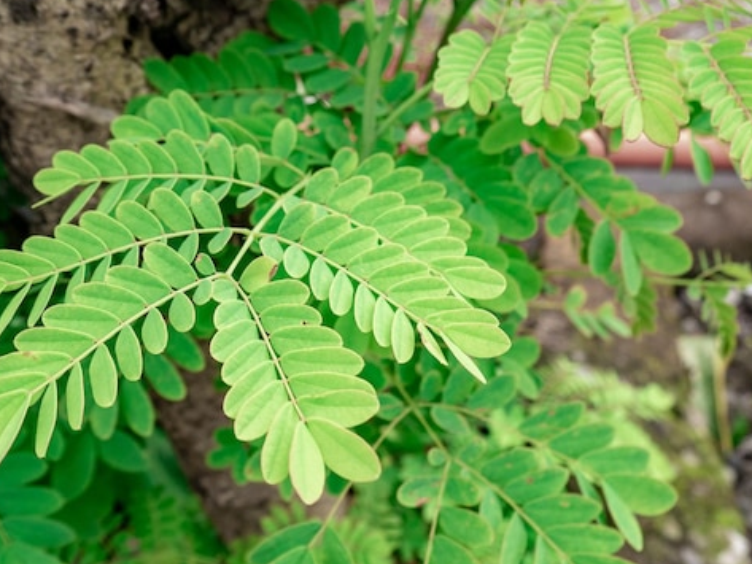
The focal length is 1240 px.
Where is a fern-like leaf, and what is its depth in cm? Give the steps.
Pixel: (293, 386)
Edges: (240, 286), (350, 480)
Apparent span = √((350 − 240)² + (480 − 286)²) = 223 px
Real span ≈ 7.2 cm
Distance = focal length × real span / apparent span = 1240 × 7.2 / 223 = 40.0 cm
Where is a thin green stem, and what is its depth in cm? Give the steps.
Pixel: (264, 224)
Edges: (226, 274), (306, 177)
Apparent span = √((306 − 226)² + (274 − 177)²) = 126 px
Real span ≈ 4.6 cm
Distance = focal length × real span / apparent span = 1240 × 4.6 / 126 = 45.3 cm
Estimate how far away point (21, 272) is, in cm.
44.1
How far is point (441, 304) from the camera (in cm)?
41.9
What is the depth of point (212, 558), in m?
0.685
